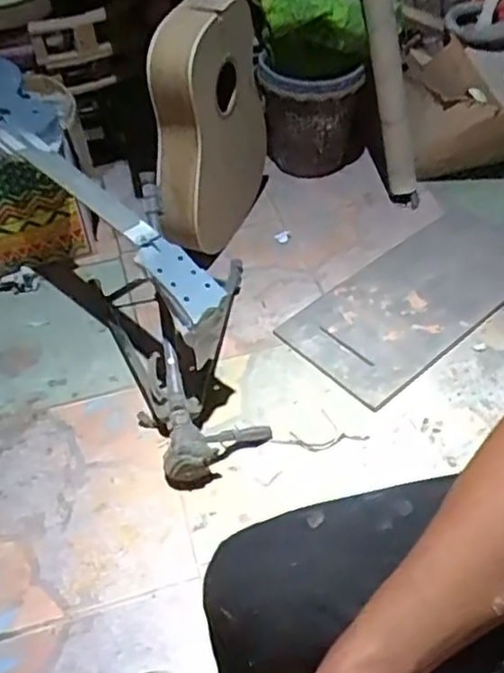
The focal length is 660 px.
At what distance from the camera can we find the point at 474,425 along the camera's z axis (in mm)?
1147

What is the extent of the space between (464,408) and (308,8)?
0.892 meters

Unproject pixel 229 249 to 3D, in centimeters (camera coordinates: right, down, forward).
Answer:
(-4.9, -19.2, 145.3)

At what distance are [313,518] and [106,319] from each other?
0.919 m

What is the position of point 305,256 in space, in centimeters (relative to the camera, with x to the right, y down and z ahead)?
(11.8, -17.7, 146.1)

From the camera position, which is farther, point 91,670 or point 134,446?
point 134,446

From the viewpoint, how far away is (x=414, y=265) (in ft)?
4.678

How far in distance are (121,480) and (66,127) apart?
0.688m

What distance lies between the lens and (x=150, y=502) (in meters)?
1.066

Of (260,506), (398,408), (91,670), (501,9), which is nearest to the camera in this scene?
(91,670)

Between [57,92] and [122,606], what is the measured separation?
1.007 meters

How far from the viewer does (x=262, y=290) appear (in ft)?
4.533

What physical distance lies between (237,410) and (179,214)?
0.395 meters

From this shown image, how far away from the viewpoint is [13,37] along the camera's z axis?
1.456m

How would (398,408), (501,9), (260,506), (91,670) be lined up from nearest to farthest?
(91,670), (260,506), (398,408), (501,9)

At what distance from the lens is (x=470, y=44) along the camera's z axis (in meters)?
1.556

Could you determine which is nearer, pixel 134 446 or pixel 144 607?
pixel 144 607

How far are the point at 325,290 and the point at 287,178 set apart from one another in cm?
38.6

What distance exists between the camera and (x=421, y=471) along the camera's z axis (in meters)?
1.107

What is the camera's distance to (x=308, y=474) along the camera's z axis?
43.53 inches

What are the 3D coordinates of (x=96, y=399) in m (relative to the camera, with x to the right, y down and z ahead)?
(-0.281, 0.115, 1.196)

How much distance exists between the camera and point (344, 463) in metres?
1.114
